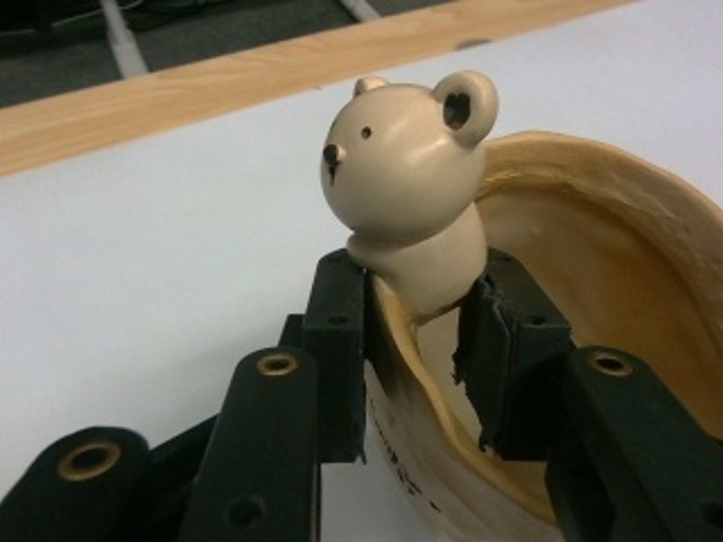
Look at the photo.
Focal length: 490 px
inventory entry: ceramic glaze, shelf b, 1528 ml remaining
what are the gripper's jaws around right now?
the rim of a bowl-like container
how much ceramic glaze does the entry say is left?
the entry says 1528 ml of ceramic glaze is left.
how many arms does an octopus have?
an octopus has eight arms.
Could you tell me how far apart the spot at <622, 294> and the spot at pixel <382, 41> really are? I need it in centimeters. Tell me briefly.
They're about 31.1 cm apart.
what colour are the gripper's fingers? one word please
black
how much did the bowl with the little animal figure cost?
i can't tell what it cost from the photo.
